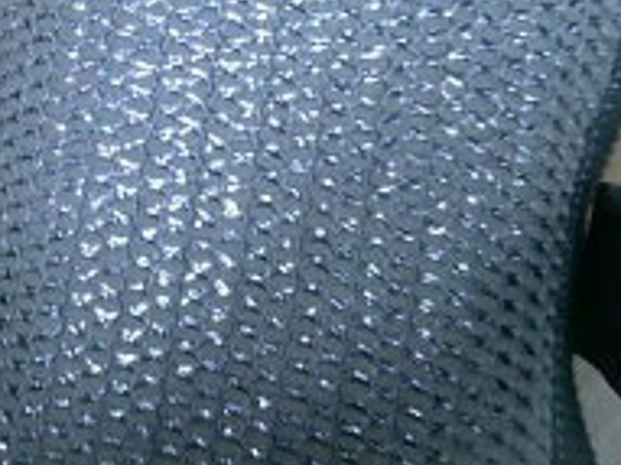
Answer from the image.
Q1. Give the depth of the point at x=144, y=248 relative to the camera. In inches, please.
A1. Around 3.0 in.

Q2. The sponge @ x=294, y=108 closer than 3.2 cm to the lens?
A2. no

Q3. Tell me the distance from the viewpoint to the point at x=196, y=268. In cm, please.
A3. It's about 7.7 cm away.

